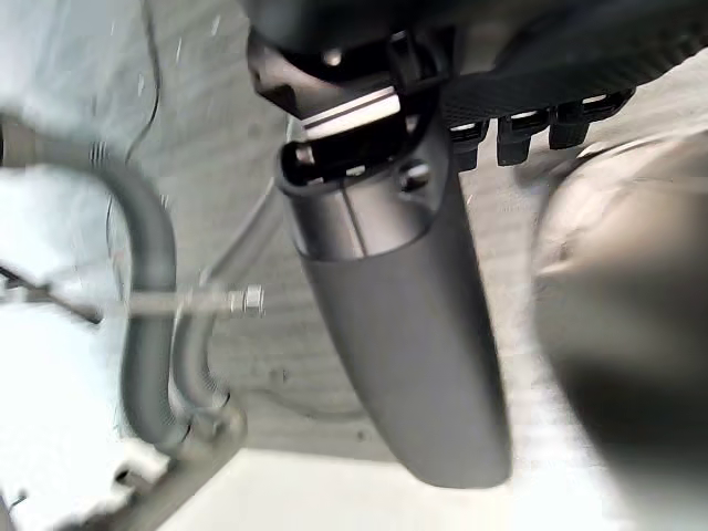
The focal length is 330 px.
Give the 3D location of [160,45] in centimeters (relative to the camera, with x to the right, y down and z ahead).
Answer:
(-44.2, -48.9, 72.6)

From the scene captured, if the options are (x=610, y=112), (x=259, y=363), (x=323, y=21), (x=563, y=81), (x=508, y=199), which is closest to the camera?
(x=323, y=21)

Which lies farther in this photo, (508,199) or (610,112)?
(508,199)

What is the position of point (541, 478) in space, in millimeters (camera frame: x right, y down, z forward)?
(372, 436, 691)

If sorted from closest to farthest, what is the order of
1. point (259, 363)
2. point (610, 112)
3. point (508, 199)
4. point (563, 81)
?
1. point (563, 81)
2. point (610, 112)
3. point (508, 199)
4. point (259, 363)

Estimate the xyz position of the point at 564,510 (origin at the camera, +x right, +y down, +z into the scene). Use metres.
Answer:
(0.420, 0.503, 0.687)

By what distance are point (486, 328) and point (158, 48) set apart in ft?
3.132

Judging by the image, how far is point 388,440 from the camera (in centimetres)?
7.1

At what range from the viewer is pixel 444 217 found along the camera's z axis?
5.1 centimetres

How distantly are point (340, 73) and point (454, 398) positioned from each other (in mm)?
58

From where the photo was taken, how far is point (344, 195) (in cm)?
4.7

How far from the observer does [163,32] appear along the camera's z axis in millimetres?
722

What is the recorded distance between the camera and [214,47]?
0.702 m

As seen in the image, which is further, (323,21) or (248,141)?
(248,141)

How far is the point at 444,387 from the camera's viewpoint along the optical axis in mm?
62

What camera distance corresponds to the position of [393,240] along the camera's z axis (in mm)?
50

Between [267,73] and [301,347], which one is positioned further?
[301,347]

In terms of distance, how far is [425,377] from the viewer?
61 millimetres

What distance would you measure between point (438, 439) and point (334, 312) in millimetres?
35

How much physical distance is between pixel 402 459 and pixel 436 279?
0.047 meters

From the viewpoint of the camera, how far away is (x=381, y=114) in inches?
1.97

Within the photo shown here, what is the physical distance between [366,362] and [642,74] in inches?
2.74
